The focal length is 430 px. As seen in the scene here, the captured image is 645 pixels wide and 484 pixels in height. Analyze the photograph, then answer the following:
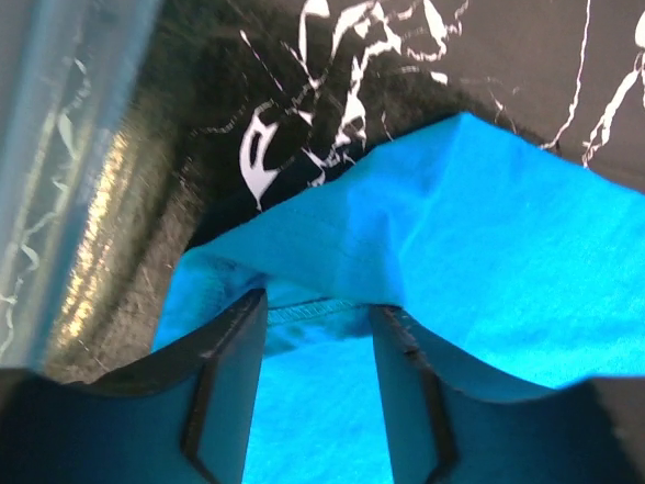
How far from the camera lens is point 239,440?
114 mm

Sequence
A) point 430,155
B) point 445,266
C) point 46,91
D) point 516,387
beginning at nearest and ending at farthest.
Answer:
point 516,387
point 46,91
point 430,155
point 445,266

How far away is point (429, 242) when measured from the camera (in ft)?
0.525

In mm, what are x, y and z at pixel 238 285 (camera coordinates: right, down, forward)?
(-28, 15, 145)

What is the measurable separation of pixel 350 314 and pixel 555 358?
11.1 centimetres

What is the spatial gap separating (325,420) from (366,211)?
0.094 metres

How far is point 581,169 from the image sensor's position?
162 mm

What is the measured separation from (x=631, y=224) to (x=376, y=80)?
12.9cm

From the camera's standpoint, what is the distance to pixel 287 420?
0.176 metres

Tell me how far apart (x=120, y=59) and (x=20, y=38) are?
0.024m

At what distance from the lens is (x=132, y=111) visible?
124mm

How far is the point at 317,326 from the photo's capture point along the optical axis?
0.158 metres

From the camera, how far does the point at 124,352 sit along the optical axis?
0.151 metres

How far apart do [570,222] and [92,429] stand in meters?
0.180

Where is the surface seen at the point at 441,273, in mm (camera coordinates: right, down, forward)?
(47, 13, 168)

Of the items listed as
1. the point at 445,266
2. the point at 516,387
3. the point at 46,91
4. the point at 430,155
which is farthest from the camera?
the point at 445,266

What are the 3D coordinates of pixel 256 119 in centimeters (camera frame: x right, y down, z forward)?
(-2.1, -3.8, 13.2)

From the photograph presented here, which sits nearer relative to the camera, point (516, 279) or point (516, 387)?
point (516, 387)

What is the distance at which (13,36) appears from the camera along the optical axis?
11.0 cm

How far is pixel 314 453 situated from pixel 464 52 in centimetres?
16.9

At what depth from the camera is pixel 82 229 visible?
0.435ft

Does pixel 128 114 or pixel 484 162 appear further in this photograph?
pixel 484 162
